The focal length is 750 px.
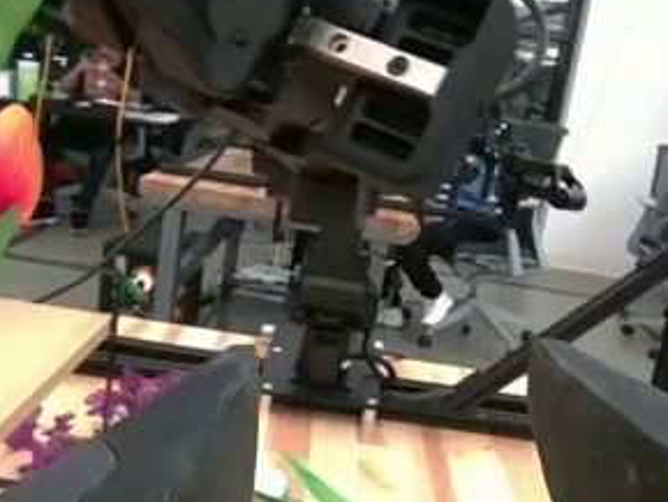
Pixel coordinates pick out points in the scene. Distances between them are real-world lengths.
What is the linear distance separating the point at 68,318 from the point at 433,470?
14.29 inches

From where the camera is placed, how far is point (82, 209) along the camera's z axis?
4229 mm

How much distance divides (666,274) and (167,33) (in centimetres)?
67.0

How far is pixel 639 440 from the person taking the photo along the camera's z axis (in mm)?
75

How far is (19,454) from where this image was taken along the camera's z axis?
0.604 metres

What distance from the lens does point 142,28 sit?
0.203 meters

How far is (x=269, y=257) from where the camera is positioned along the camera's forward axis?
3.413m

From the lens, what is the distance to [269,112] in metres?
0.231

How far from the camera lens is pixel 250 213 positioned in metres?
2.016

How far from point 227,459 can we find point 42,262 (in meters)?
3.868

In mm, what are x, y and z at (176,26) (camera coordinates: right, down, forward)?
(-42, -60, 198)

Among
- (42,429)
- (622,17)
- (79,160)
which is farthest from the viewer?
(622,17)

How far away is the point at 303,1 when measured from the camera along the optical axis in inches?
8.54

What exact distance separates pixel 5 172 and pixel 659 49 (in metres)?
4.921

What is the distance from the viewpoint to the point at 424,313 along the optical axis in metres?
3.558

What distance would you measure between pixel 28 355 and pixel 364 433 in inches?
15.07

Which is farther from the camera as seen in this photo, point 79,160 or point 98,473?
point 79,160

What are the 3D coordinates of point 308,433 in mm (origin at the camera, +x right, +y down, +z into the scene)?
(-25, 177, 730)

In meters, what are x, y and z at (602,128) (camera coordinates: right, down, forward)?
(1.677, -0.769, 4.679)

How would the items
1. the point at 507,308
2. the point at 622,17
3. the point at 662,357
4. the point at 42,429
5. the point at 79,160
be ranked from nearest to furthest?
the point at 42,429, the point at 662,357, the point at 507,308, the point at 79,160, the point at 622,17

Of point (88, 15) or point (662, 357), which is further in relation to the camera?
point (662, 357)

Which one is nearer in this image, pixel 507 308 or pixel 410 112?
pixel 410 112

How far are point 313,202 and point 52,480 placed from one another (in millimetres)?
290
